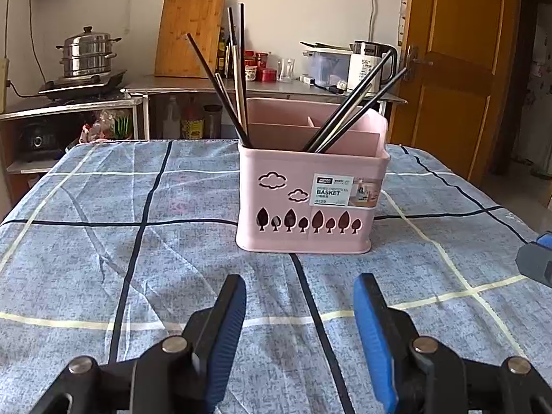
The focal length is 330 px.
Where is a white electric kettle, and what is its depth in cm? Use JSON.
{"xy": [368, 53], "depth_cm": 123.8}
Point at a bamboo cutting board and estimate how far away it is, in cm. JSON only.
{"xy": [186, 12], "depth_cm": 131.5}
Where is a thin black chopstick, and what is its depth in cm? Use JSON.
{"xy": [239, 131], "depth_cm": 28.6}
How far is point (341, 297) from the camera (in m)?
0.274
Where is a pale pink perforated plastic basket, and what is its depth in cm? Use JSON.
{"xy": [277, 220], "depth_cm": 32.4}
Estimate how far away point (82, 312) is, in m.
0.212
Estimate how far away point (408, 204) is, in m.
0.449
